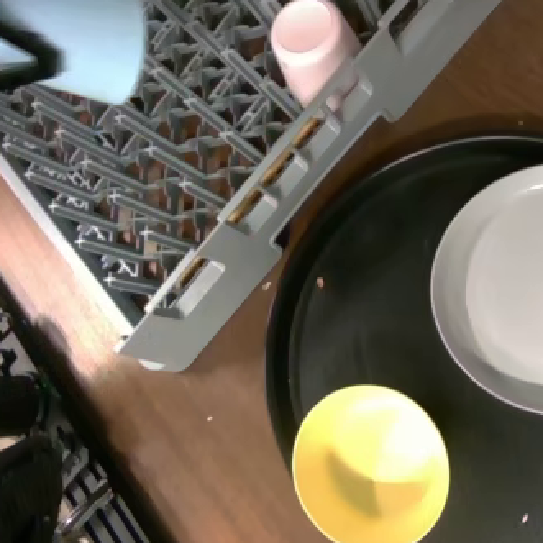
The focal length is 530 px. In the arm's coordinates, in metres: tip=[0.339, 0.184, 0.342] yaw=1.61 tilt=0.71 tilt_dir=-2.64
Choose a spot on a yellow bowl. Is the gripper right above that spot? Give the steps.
Yellow bowl: at (369, 458)
Where the gripper would land: (475, 398)
Offset right in the picture ≈ -0.085 m
Offset up in the picture ≈ -0.050 m
Picture right, in the arm's axes = (cos(yaw), sin(yaw)) = (cos(1.61), sin(1.61)) = (-0.039, 0.999)
Picture up, in the arm's axes = (-sin(yaw), cos(yaw)) = (-0.999, -0.039)
Move = offset right * picture right + offset up * picture up = -0.085 * (-0.039, 0.999) + (-0.050) * (-0.999, -0.039) = (0.053, -0.083) m
Target = tip + move = (0.339, 0.184) + (0.053, -0.083) = (0.392, 0.101) m
Length of the move = sqrt(0.053^2 + (-0.083)^2) = 0.098 m
Lined up (within 0.02 m)? 0.098 >= 0.02, so no
